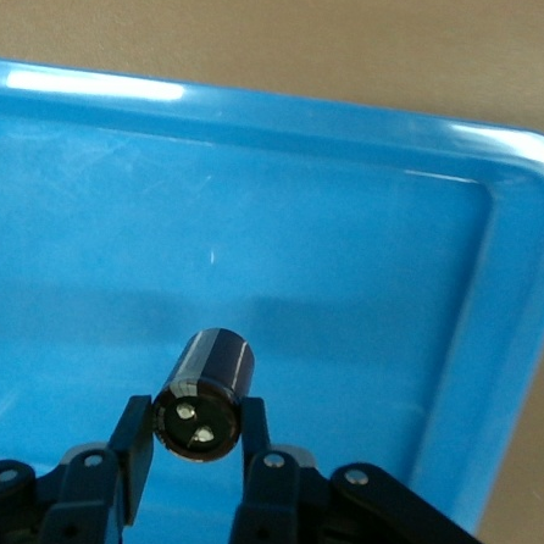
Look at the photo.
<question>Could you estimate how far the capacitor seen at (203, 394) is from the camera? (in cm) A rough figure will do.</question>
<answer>~14 centimetres.</answer>
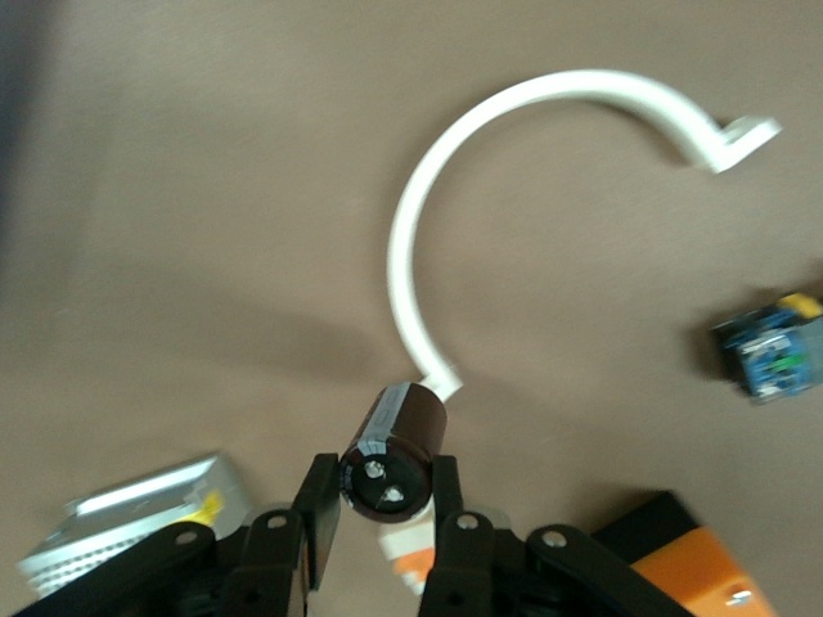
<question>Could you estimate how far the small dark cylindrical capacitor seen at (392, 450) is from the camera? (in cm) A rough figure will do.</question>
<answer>~14 centimetres.</answer>
